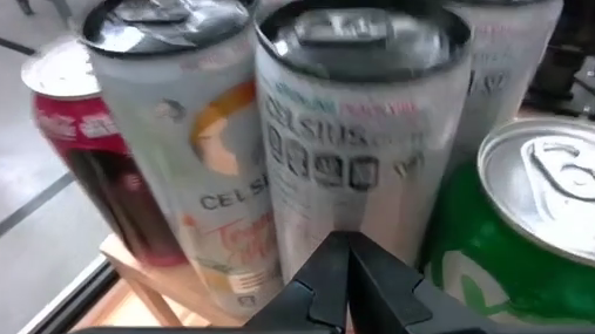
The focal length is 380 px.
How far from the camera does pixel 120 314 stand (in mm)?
395

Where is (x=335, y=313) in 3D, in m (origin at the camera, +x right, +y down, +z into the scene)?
(0.006, 0.024, 0.060)

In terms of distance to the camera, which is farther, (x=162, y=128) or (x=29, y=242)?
(x=29, y=242)

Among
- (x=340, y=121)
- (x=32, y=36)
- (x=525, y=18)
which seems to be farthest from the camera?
(x=32, y=36)

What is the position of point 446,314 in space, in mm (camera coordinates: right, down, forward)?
(24, 24, 59)

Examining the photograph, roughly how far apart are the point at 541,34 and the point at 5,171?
2.307 metres

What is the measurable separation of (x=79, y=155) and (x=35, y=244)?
1726mm

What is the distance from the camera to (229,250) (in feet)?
0.509

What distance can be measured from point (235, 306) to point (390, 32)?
15.5 centimetres

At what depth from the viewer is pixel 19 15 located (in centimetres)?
325.9

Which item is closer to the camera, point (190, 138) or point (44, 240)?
point (190, 138)

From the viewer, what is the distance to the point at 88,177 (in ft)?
0.563

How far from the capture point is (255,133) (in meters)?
0.118

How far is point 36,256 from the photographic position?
151.7 cm

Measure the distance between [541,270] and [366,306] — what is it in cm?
4.7

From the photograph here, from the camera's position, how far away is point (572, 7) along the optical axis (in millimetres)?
278

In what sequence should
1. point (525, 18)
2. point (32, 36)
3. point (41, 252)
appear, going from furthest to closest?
1. point (32, 36)
2. point (41, 252)
3. point (525, 18)

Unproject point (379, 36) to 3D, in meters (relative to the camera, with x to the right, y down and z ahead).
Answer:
(0.019, -0.031, 0.090)

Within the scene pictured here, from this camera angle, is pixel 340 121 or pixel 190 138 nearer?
pixel 340 121

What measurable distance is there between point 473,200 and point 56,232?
1.837 m

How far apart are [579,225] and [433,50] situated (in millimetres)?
55

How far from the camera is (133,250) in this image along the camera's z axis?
0.220m

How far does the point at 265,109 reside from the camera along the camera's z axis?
0.324 feet
